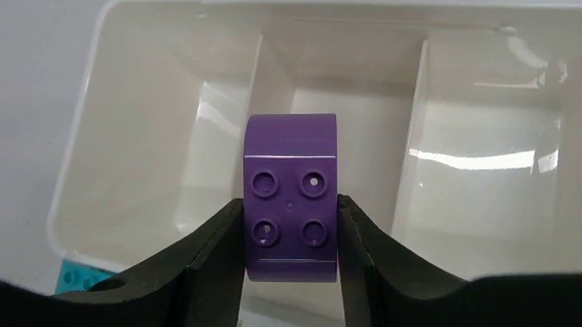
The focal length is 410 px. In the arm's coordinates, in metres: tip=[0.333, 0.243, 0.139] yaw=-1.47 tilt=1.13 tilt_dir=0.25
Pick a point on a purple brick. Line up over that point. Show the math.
Purple brick: at (289, 160)
Where the gripper would land: (292, 205)
Offset right in the image ~ 0.006 m
Offset up in the image ~ 0.012 m
Image right, in the arm's axes = (cos(yaw), sin(yaw)) = (cos(-1.47), sin(-1.47)) = (0.101, -0.995)
Image up, in the arm's axes = (-sin(yaw), cos(yaw)) = (0.995, 0.101)
Move = offset right * image right + offset up * image up = 0.006 * (0.101, -0.995) + 0.012 * (0.995, 0.101) = (0.013, -0.005) m
New position = tip + move = (0.333, 0.243) + (0.013, -0.005) = (0.346, 0.238) m
Distance to move = sqrt(0.013**2 + (-0.005)**2) = 0.014 m
Lined up before the move (within 0.02 m)? 0.014 < 0.02, so yes
